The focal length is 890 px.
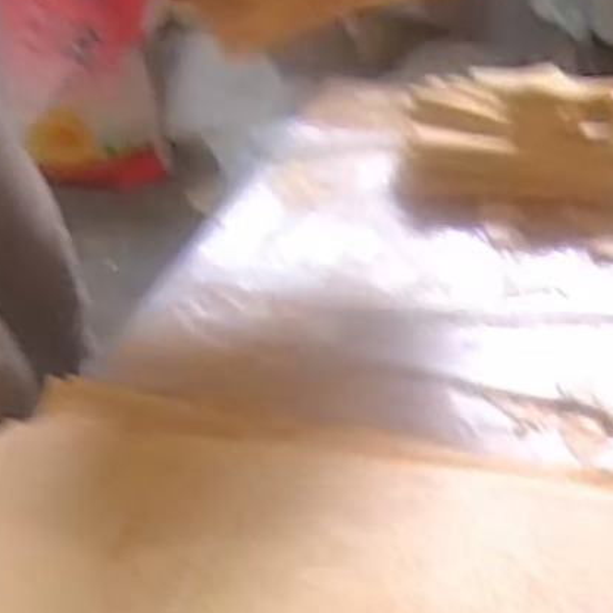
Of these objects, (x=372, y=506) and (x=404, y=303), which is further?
(x=404, y=303)

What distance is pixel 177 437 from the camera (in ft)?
2.060

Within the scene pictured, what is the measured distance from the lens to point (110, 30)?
192.4cm

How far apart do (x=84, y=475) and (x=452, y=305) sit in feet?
1.174

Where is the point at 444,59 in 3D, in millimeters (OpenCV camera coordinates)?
(346, -603, 2267)

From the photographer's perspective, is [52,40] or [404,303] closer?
[404,303]

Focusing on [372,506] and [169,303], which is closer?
[372,506]

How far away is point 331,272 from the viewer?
0.851 m

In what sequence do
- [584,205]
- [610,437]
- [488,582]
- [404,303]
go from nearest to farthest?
1. [488,582]
2. [610,437]
3. [404,303]
4. [584,205]

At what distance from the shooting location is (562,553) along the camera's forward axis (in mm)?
487

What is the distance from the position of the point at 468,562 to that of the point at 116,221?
4.904 feet

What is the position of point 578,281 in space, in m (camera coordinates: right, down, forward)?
(0.255, -0.024, 0.823)

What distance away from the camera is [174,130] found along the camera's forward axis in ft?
6.669

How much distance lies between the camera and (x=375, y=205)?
3.159ft

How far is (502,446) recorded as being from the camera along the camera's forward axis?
0.659 metres

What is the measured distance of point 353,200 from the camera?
973mm

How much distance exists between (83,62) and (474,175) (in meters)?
1.201

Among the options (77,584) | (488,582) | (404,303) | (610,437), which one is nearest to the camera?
(488,582)

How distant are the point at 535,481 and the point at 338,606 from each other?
0.492 ft

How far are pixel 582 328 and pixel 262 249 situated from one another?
319 mm

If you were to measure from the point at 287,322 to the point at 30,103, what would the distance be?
1.259 metres

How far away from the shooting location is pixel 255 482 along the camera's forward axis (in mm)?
568

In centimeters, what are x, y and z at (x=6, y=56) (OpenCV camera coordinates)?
(-54.7, -45.4, 183.1)
